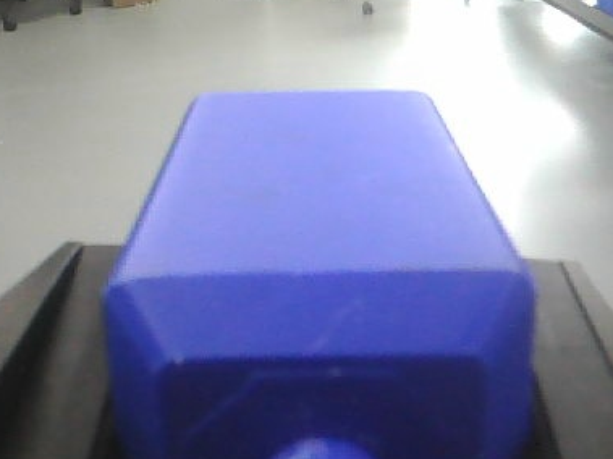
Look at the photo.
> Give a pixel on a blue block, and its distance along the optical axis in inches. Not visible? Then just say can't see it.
316,252, 3 inches
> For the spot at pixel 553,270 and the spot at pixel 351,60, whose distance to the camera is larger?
The spot at pixel 351,60, I'd say.
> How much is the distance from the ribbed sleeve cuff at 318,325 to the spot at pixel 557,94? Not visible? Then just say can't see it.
can't see it
